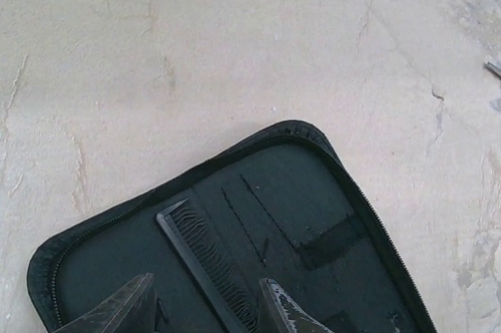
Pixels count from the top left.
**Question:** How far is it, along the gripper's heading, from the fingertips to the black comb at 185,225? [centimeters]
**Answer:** 8.2

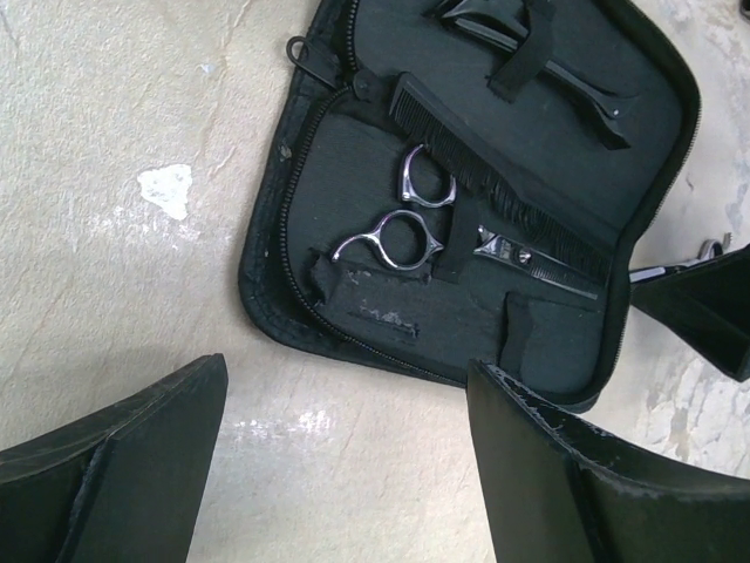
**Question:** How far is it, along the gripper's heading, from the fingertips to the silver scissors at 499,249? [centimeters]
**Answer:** 8.5

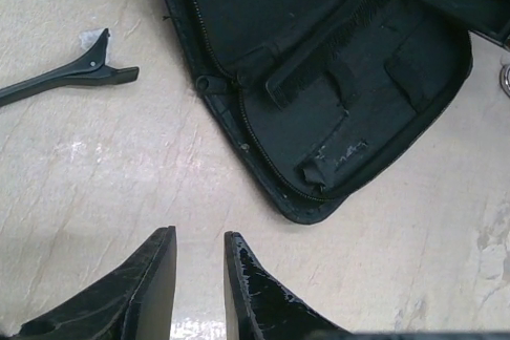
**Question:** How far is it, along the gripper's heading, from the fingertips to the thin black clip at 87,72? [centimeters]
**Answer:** 8.9

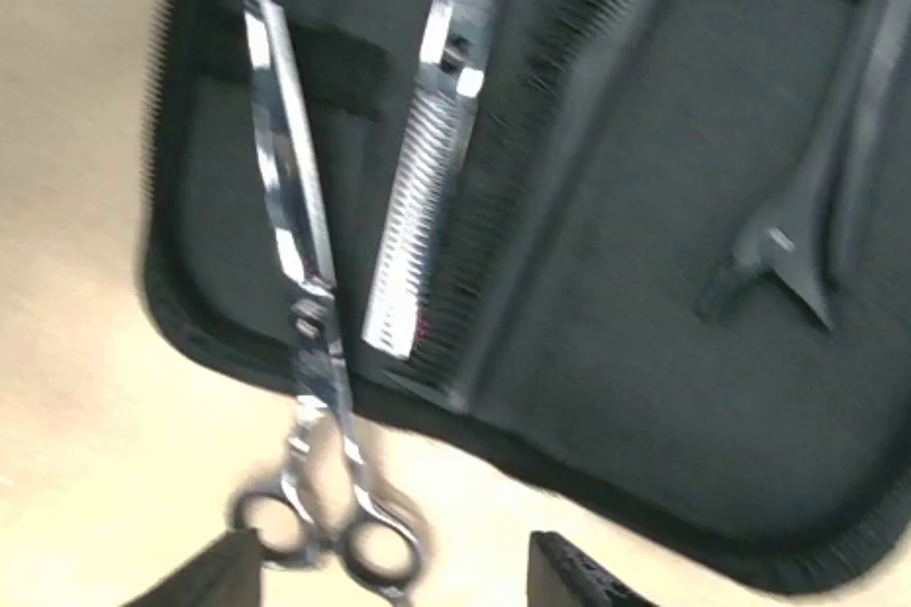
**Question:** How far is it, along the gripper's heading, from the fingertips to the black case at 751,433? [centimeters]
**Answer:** 4.3

